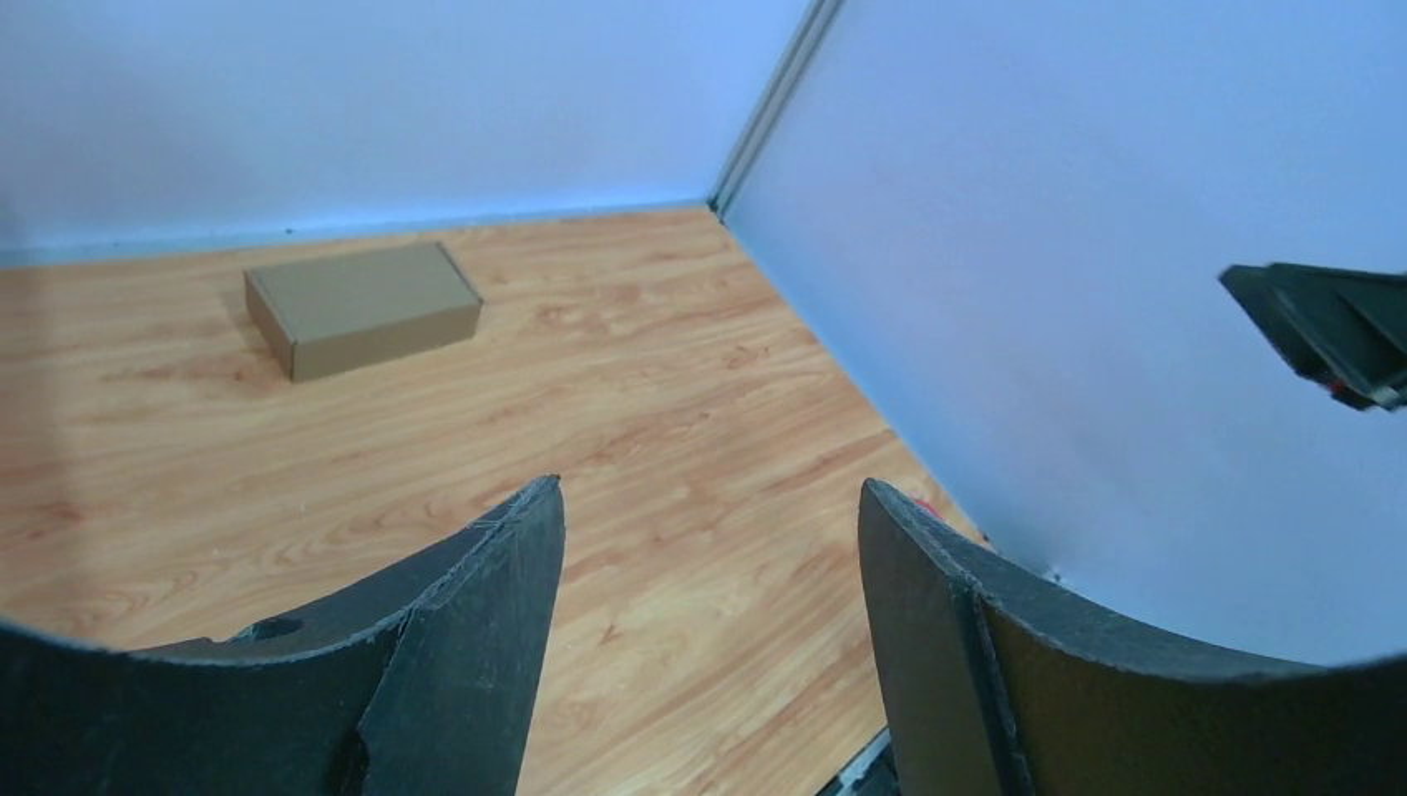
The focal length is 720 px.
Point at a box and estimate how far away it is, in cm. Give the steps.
Location: (349, 310)
Edges: (356, 255), (374, 363)
Size in pixels = √((374 - 356)² + (363 - 255)²) = 109 px
Physical size ≈ 10.6 cm
Distance from the camera = focal length · physical size / size in pixels = 720 · 10.6 / 109 = 70.0 cm
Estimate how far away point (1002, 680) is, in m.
0.076
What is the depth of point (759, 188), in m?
1.103
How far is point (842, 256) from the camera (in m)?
1.023
